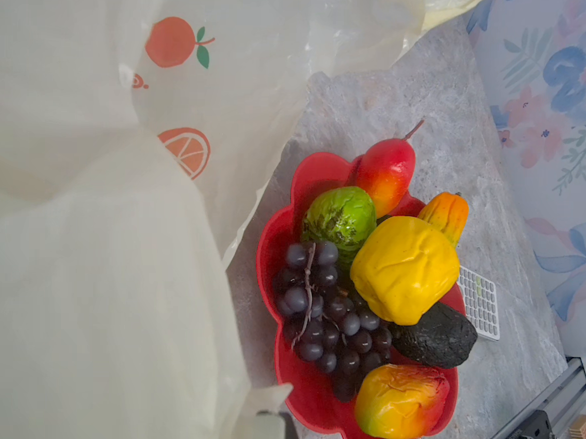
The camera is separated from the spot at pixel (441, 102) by 0.582 m.
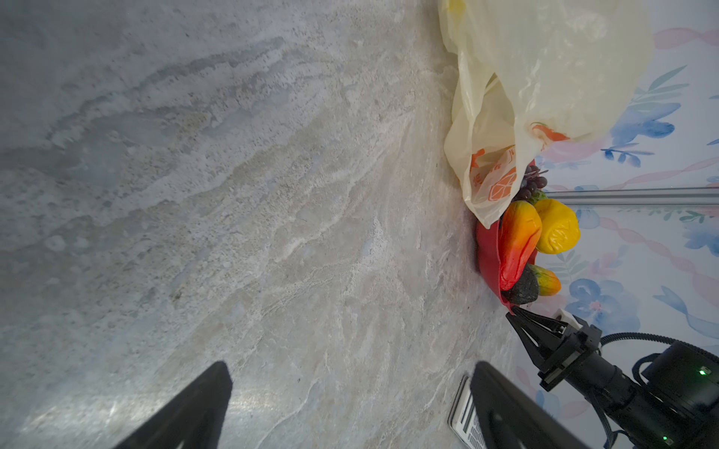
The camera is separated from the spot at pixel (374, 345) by 0.257 m.
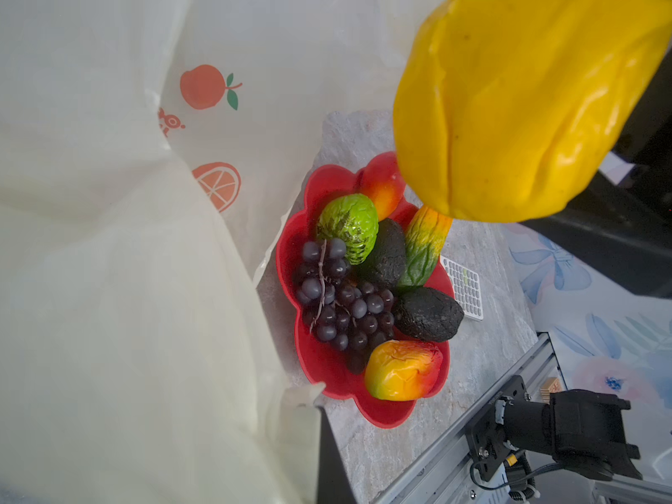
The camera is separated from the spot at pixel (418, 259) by 0.346 m.
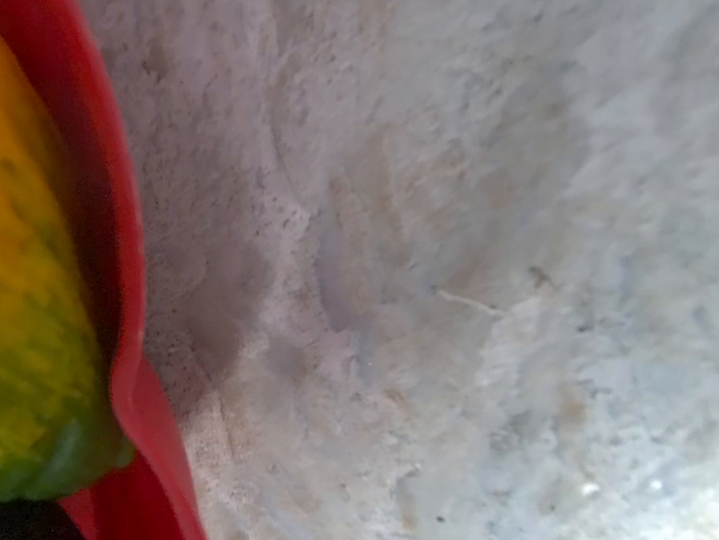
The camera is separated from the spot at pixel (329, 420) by 0.120 m.
